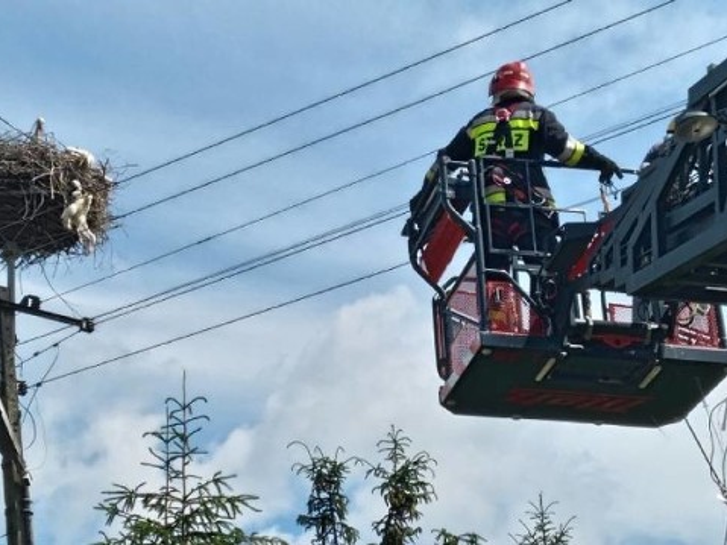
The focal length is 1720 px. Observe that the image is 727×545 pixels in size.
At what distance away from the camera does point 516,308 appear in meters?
11.5

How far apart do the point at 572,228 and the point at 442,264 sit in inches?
54.9

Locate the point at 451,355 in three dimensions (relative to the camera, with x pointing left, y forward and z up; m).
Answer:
(-0.61, 11.98, -0.58)

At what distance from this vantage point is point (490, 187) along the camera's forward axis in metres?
11.9

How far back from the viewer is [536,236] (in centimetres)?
1190

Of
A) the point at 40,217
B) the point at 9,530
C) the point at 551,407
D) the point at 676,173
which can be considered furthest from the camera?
the point at 40,217

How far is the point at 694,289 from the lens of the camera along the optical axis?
1076cm

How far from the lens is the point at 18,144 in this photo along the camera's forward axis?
737 inches

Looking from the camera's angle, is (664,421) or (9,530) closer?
(664,421)

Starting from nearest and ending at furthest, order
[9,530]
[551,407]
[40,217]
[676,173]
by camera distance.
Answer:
[676,173] → [551,407] → [9,530] → [40,217]

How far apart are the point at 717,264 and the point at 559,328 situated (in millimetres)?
1559

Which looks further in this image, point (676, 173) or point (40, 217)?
point (40, 217)

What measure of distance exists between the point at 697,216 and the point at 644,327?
1650 mm

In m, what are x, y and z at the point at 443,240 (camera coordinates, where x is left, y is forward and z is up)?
(-0.58, 12.44, 0.23)

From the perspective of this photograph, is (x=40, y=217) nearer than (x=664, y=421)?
No

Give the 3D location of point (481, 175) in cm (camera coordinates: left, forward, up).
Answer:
(-81, 1182, 67)

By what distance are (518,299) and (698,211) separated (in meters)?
1.82

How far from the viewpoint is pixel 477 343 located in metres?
11.3

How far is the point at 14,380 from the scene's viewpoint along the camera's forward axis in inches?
657

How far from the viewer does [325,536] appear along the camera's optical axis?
1232 centimetres

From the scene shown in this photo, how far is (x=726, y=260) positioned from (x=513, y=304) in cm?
172

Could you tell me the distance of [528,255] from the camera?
11.8 metres

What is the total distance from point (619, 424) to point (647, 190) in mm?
2508
